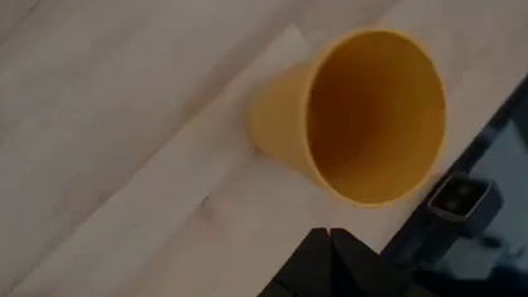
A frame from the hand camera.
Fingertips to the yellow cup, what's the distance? around 0.173 metres
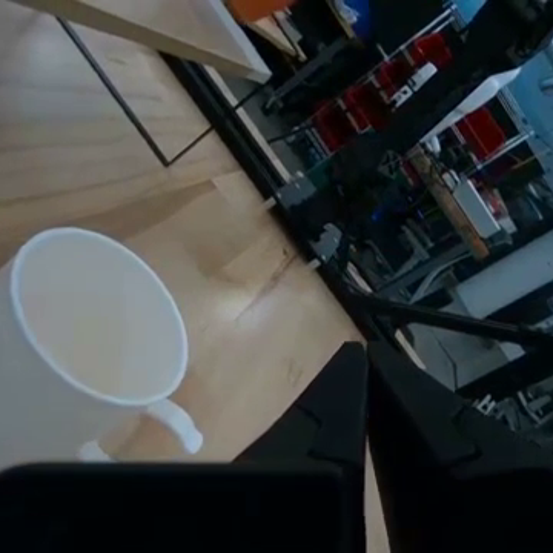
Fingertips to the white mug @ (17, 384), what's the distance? around 0.143 metres
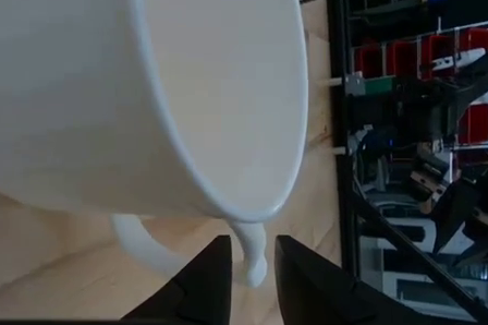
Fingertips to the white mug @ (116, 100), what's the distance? around 0.067 metres
